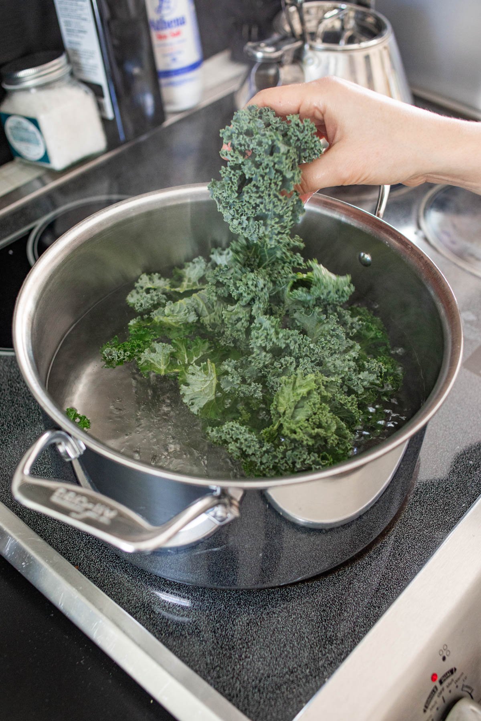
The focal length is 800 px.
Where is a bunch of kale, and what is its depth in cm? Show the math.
Pixel: (265, 319)
Edges: (233, 117), (291, 472)
Span in pixels = √((291 − 233)² + (472 − 117)²) = 360 px
True span ≈ 24.9 cm
Distance from the camera = focal length × true span / span in pixels = 800 × 24.9 / 360 = 55.3 cm
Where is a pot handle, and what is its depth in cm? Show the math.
Pixel: (104, 508)
Edges: (14, 477), (237, 516)
Span in pixels = √((237 − 14)² + (516 − 477)²) = 226 px
True span ≈ 11.6 cm
Distance from the camera = focal length × true span / span in pixels = 800 × 11.6 / 226 = 41.1 cm
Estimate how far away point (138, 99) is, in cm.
74.2
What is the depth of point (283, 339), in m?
0.546
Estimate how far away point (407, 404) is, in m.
0.559
